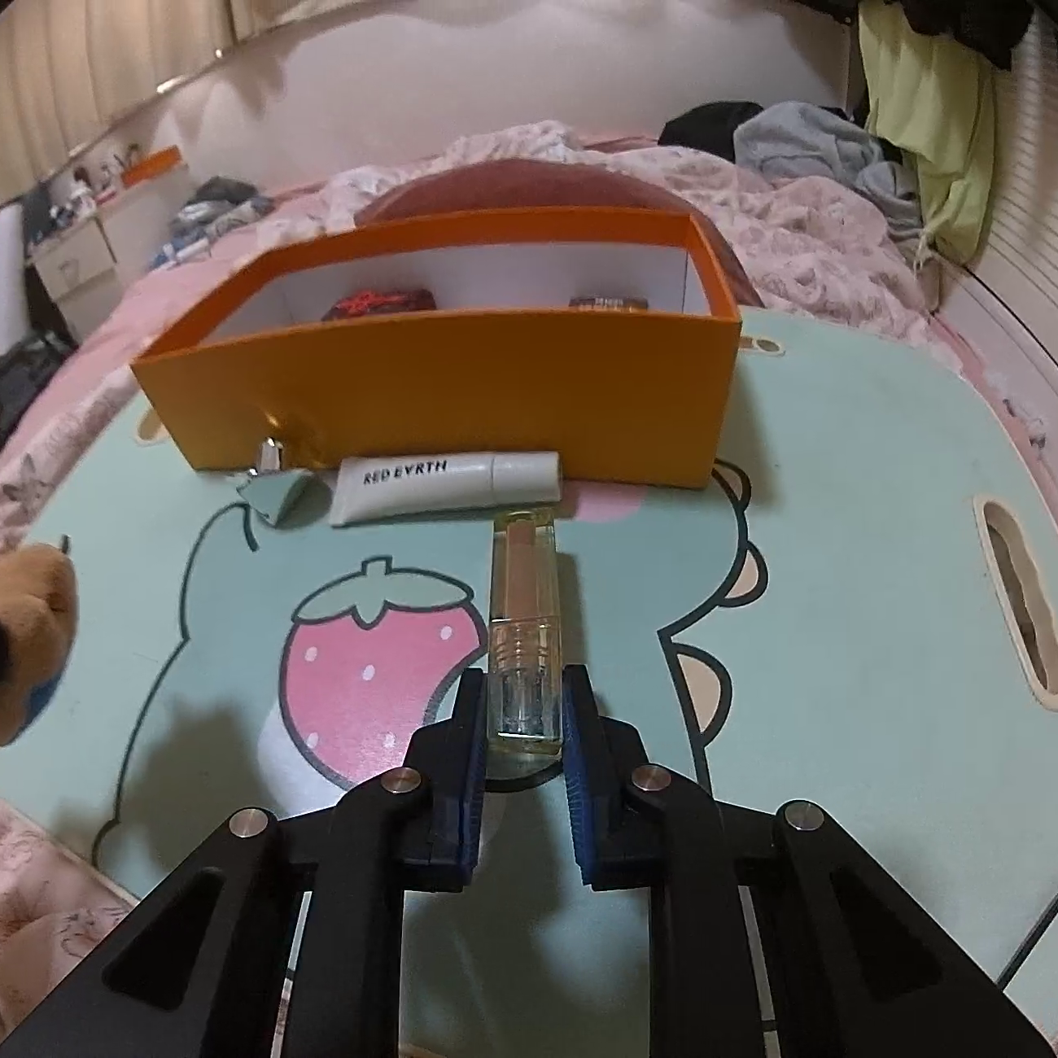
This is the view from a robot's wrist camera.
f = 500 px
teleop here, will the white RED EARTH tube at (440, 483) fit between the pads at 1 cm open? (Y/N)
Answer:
N.
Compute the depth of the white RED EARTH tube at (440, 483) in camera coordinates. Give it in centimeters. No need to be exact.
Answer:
About 17 cm.
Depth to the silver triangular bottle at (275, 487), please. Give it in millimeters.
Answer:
About 175 mm.
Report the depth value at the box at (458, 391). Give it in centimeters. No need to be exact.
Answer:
About 15 cm.
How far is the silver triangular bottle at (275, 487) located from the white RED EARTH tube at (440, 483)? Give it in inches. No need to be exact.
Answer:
About 3 in.
